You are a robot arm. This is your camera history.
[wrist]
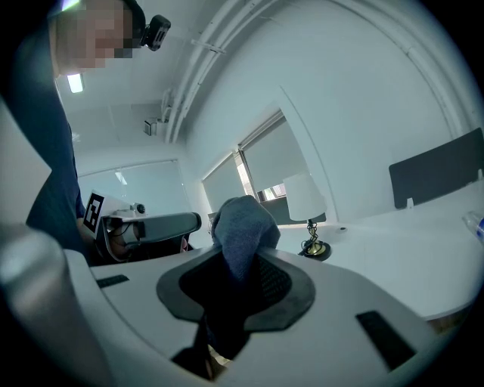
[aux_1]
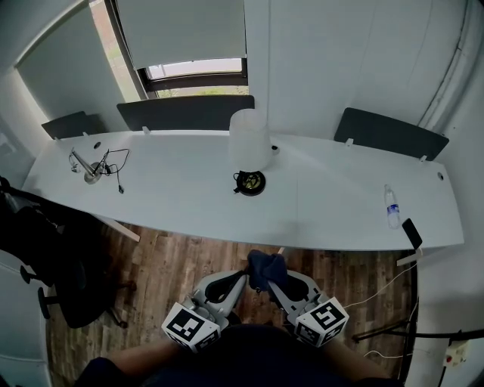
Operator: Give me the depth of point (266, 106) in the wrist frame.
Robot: Roughly 33.1 inches.
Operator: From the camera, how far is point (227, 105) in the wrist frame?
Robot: Roughly 46.7 inches.
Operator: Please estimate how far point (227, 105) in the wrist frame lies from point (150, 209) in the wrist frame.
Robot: Roughly 87.3 inches.
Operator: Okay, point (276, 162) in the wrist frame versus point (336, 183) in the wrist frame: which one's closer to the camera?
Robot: Point (336, 183) in the wrist frame.
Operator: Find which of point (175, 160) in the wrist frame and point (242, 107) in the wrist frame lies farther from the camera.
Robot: Point (175, 160) in the wrist frame.
